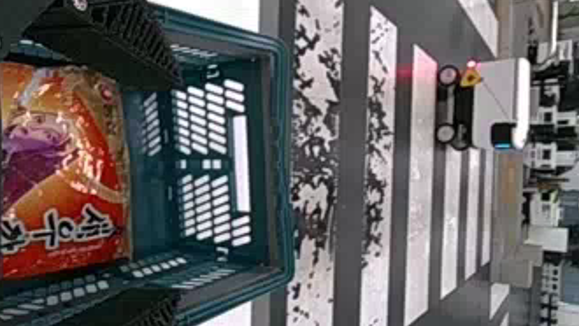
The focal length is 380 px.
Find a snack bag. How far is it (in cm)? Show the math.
Position in the image: (64, 149)
Edges: (61, 69), (66, 269)
Apparent size = √((66 − 61)² + (269 − 69)²) = 200 px
Actual size ≈ 15.4 cm
Depth = focal length × actual size ÷ apparent size = 380 × 15.4 ÷ 200 = 29.3 cm
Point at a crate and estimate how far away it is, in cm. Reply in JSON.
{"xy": [221, 249], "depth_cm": 36.4}
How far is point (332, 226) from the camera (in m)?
2.074
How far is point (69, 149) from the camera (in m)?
0.287
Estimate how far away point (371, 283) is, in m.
2.486
